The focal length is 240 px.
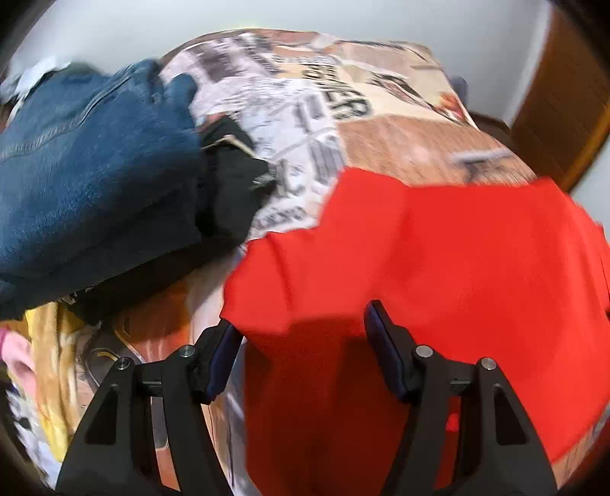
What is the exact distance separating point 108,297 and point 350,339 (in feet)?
0.68

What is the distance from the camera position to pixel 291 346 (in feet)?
0.32

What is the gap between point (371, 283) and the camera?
0.366ft

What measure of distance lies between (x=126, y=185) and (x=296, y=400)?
0.12 metres

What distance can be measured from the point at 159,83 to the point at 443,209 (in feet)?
0.78

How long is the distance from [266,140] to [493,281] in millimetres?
252

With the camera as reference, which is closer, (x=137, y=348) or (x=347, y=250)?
(x=347, y=250)

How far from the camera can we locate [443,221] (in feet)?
0.48

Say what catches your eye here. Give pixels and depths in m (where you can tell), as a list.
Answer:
- black garment [233,190]: 0.182 m
- blue denim garment [84,171]

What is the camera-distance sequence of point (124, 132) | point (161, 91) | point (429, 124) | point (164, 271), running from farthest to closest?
point (429, 124), point (164, 271), point (161, 91), point (124, 132)

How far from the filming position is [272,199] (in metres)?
0.20

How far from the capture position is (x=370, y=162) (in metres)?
0.19

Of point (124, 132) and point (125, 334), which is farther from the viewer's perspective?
point (125, 334)

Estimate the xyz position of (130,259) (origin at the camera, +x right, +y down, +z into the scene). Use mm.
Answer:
(-102, 7, 109)

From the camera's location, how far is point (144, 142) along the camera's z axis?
69 mm

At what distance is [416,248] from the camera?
0.13 metres

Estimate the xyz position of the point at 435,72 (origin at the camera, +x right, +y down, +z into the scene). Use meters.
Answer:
(0.356, -0.476, 0.431)

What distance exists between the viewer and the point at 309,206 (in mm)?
183
